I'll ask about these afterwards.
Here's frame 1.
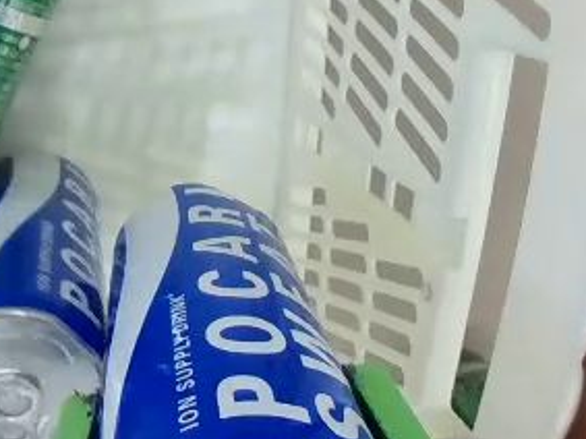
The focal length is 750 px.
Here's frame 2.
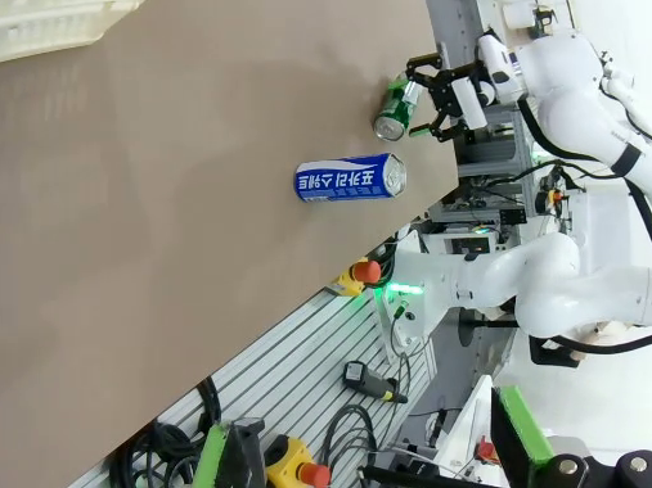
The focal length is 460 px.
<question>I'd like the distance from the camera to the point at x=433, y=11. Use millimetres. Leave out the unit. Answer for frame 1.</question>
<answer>205</answer>
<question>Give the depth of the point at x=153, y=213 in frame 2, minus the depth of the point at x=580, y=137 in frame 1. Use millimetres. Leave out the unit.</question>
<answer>270</answer>
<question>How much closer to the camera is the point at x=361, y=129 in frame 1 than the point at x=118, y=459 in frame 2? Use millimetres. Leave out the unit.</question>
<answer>213</answer>
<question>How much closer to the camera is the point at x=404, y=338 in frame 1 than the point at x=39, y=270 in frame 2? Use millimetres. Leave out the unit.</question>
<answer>100</answer>
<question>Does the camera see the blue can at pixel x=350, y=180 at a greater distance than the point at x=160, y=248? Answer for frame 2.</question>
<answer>Yes</answer>
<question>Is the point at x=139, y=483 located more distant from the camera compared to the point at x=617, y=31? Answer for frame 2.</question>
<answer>No</answer>
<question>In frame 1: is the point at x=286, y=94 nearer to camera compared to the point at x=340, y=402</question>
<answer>No</answer>
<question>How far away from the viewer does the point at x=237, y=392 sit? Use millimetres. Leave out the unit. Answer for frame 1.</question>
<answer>110</answer>
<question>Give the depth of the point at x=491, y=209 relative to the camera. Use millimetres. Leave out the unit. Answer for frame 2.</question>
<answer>2853</answer>
